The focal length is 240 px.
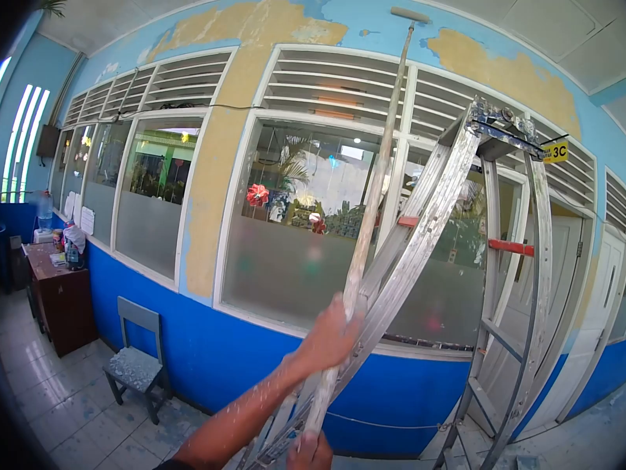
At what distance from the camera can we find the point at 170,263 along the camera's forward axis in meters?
1.321

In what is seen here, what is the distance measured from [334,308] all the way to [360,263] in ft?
0.284

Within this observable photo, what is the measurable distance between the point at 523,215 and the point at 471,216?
232.9cm

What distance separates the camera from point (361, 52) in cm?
102.4

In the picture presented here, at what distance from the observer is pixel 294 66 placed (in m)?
1.186

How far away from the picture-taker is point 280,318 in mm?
1219

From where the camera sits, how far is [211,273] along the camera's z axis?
4.044 feet

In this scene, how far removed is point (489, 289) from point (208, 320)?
4.618 feet

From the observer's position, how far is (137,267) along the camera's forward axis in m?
1.446

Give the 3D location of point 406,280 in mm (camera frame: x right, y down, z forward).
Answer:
(179, 89, 437)

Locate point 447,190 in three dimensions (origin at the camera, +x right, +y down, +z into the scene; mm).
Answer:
(265, -87, 418)

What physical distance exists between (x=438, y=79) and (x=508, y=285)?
1.214 meters

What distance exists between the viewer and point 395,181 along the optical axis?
1041mm

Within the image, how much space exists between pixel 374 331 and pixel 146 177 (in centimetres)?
514.9

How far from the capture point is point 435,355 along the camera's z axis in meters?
1.037

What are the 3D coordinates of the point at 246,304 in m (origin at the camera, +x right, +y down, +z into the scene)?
(-0.362, 0.376, 1.232)

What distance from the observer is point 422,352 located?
1.051 m
